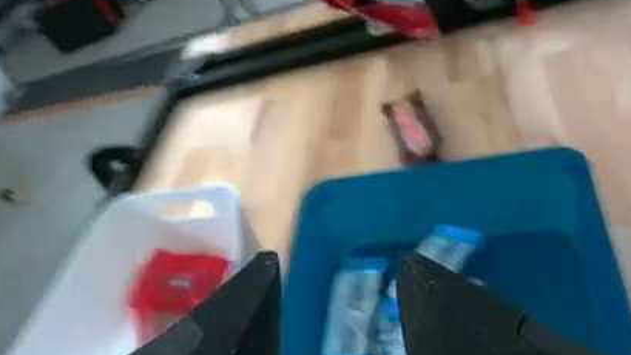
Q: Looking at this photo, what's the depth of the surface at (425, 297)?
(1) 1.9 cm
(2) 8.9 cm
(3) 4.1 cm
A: (2)
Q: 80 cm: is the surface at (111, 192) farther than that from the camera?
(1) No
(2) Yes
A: (1)
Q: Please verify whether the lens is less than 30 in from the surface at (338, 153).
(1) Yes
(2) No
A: (1)
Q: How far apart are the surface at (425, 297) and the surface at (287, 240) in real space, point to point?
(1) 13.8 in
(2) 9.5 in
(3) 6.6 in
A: (1)
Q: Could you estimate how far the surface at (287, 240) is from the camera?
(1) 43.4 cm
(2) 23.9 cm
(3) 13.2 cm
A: (1)
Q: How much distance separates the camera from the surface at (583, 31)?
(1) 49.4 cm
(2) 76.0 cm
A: (1)
